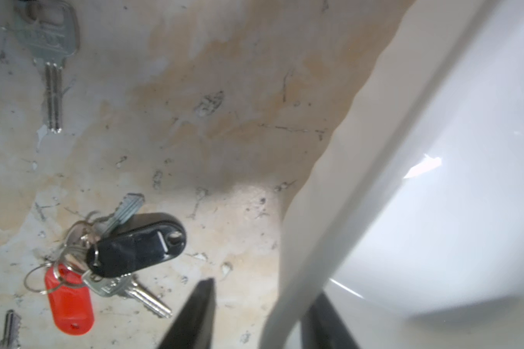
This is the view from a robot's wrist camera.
So how far away from us is the key at x=51, y=41 in this picture? Round it.
0.11 m or so.
So how far away from us is the red tag at x=71, y=307 in this picture? Round it.
0.15 m or so.
Which way is the key at x=51, y=41, left or right of the gripper jaws?
I'd say left.
Which direction along the image's vertical axis must the gripper shift to point at the red tag at x=71, y=307?
Looks like down.
how much to nudge the hand left or right for the red tag at x=71, y=307
Round it.
Best guess: 0.11 m left.
